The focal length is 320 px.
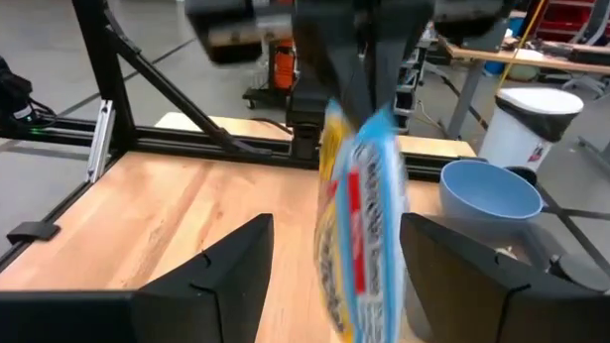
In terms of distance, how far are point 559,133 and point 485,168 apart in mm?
1704

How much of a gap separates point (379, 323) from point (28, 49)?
15.390 feet

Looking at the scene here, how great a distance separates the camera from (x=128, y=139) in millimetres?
633

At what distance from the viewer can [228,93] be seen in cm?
294.2

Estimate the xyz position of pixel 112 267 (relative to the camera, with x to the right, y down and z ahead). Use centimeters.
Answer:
(-25.5, 12.7, 42.1)

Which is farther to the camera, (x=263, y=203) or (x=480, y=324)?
(x=263, y=203)

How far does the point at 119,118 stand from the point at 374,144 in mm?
606

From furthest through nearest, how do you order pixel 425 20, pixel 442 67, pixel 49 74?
1. pixel 442 67
2. pixel 49 74
3. pixel 425 20

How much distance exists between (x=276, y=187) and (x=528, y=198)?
0.411 meters

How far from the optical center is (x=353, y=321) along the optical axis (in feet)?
0.485

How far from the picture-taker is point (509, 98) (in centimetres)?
180.0

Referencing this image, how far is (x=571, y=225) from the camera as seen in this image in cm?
184.2

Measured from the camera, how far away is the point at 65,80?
9.247 feet

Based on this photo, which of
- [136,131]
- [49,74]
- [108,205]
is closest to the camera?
[108,205]

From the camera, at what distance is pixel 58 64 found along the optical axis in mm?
3112

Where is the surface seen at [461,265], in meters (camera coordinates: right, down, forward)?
(0.035, 0.021, 0.071)

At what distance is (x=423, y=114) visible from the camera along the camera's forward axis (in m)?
2.838

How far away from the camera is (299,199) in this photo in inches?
22.07

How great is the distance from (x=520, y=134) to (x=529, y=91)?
11.29 inches

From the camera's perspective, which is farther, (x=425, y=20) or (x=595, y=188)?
(x=595, y=188)

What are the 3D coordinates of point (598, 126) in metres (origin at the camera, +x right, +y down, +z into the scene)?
(2.666, -0.410, 2.872)

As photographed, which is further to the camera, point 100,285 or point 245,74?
point 245,74

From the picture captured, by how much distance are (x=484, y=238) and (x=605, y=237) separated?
1.946 meters
